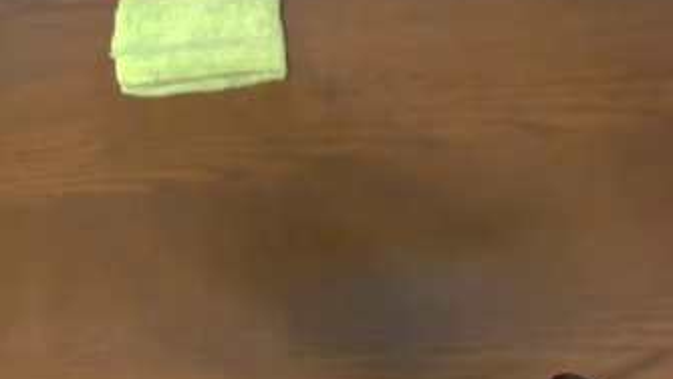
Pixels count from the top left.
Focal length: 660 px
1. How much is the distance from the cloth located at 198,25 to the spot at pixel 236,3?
1.7 inches.
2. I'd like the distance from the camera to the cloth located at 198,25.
23.2 inches.
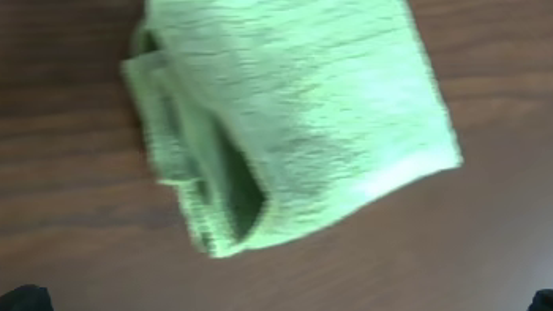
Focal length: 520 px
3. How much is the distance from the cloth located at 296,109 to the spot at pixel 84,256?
4.3 inches.
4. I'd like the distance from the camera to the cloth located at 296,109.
8.8 inches.
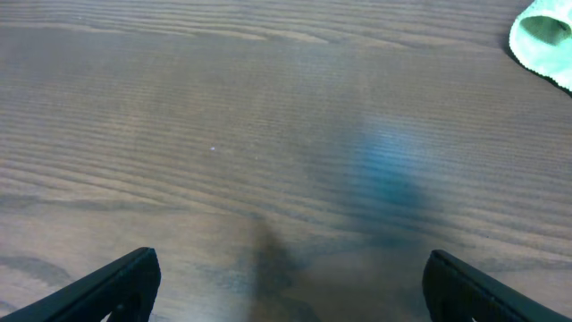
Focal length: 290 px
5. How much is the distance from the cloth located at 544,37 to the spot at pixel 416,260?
9.1 inches.
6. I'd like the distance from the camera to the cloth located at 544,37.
9.7 inches.
